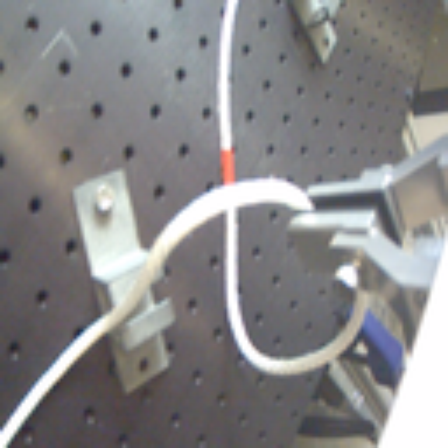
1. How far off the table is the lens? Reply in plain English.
The lens's height over the table is 0.186 metres.
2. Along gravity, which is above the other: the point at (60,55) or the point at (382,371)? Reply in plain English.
The one that's higher is the point at (382,371).
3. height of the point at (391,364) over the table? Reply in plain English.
Measured up from the table, the point at (391,364) is at 0.042 metres.
